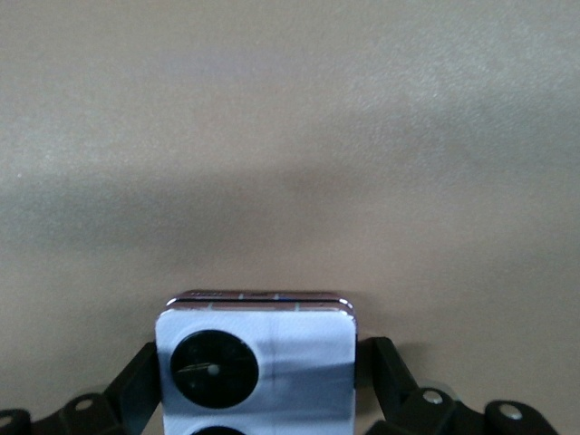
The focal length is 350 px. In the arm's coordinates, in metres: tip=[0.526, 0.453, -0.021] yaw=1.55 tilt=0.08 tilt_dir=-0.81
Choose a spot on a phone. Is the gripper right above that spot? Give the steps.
Phone: pixel (256, 362)
Going straight down, the gripper lands at: (269, 346)
Error right in the picture ≈ 0.000 m
Error up in the picture ≈ 0.014 m, after correcting for the viewing angle (in raw pixels, the point is below the landing spot)
Picture right, in the arm's axes = (cos(yaw), sin(yaw)) = (cos(1.55), sin(1.55)) = (0.021, 1.000)
Picture up, in the arm's axes = (-sin(yaw), cos(yaw)) = (-1.000, 0.021)
Move = error right * picture right + error up * picture up = 0.000 * (0.021, 1.000) + 0.014 * (-1.000, 0.021) = (-0.014, 0.000) m
Goal = tip + move = (0.526, 0.453) + (-0.014, 0.000) = (0.512, 0.453) m
Distance to move = sqrt((-0.014)^2 + 0.000^2) = 0.014 m
Lined up (within 0.02 m)? 0.014 < 0.02, so yes
